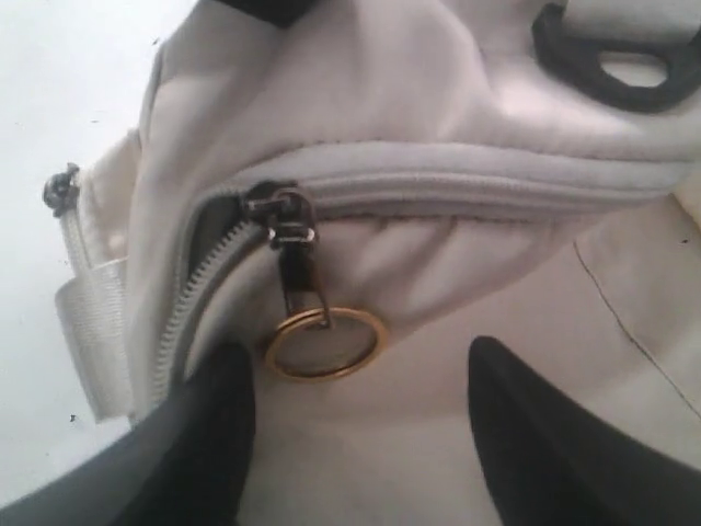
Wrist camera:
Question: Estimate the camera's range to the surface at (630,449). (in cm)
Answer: Estimated at 7.3 centimeters.

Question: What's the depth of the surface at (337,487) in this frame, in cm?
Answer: It's 24.0 centimeters away.

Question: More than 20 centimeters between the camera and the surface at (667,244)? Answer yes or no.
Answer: yes

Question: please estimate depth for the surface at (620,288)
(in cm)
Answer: Somewhere near 29.6 centimeters.

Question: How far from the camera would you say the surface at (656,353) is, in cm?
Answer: Maybe 28.7 centimeters.

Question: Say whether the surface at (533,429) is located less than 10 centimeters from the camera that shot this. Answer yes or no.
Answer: yes

